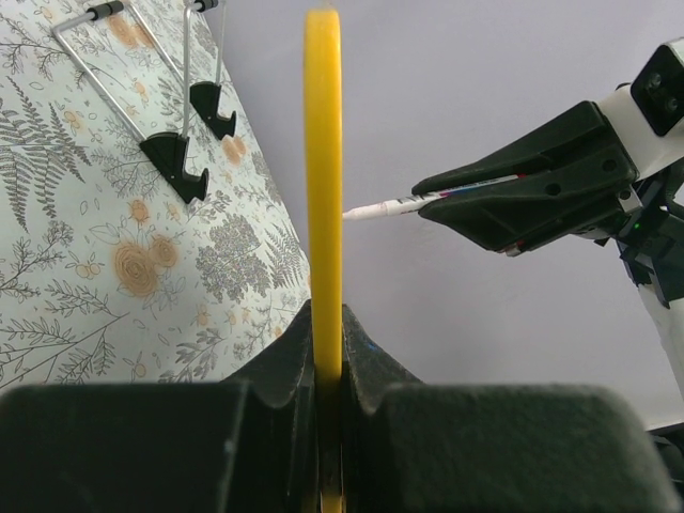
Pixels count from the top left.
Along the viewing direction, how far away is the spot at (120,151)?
Roughly 0.35 m.

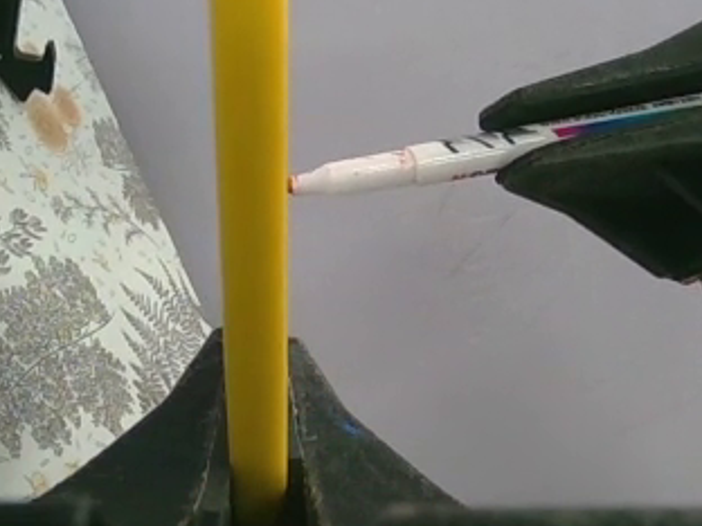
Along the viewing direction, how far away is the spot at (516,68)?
Roughly 0.64 m.

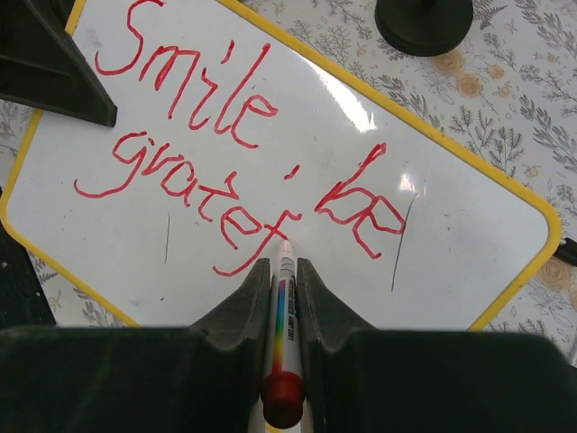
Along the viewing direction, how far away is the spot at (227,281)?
Roughly 0.22 m.

